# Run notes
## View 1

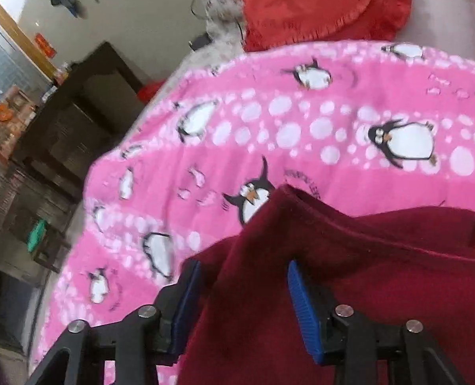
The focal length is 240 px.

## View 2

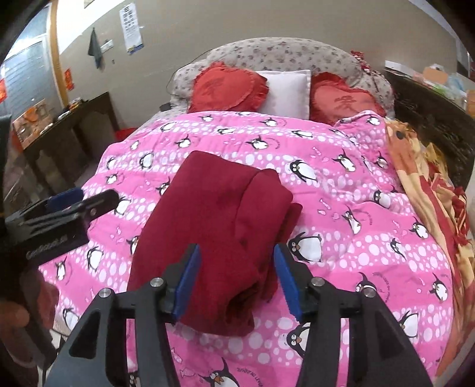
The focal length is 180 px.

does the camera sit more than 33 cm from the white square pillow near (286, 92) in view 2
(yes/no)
yes
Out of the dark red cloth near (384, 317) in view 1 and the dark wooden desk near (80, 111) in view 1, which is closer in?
the dark red cloth
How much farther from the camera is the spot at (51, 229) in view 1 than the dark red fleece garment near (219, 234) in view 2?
126.8 cm
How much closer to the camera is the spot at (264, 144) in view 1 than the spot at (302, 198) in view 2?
10.1 cm
